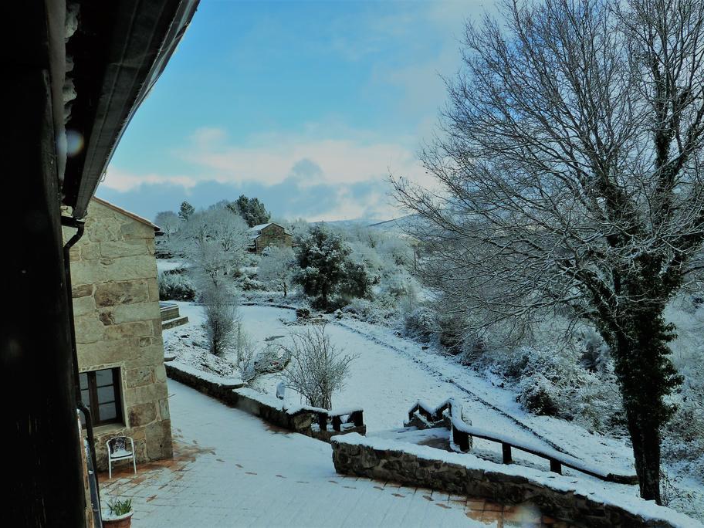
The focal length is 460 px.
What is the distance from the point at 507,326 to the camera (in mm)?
8801

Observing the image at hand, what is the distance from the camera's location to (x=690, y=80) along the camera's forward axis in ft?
23.9

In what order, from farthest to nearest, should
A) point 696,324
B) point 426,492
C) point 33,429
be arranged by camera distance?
point 696,324
point 426,492
point 33,429

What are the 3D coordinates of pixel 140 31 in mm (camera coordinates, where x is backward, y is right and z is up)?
(-903, -417, 460)

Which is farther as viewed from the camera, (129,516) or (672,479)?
(672,479)

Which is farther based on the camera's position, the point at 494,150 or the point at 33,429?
the point at 494,150

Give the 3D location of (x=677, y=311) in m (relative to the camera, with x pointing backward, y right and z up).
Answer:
(-12.13, 8.73, -1.28)

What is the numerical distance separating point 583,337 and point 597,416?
2445mm

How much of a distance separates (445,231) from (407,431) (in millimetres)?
4937

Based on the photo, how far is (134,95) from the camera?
1222mm

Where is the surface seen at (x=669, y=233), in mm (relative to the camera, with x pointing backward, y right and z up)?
(-6840, 4806, 460)

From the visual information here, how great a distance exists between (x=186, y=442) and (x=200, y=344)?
517 inches

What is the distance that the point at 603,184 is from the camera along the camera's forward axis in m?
7.44

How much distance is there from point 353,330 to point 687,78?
19665 millimetres

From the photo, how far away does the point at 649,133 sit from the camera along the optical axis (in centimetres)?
762

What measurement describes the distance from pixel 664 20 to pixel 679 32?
319 millimetres

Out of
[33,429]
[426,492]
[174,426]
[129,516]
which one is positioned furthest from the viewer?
[174,426]

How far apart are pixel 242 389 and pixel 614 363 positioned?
8316 mm

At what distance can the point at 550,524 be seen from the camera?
452 cm

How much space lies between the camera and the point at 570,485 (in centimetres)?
462

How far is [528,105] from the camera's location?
25.3ft

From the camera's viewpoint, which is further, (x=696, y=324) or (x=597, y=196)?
(x=696, y=324)

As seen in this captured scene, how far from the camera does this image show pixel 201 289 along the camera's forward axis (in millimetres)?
30559
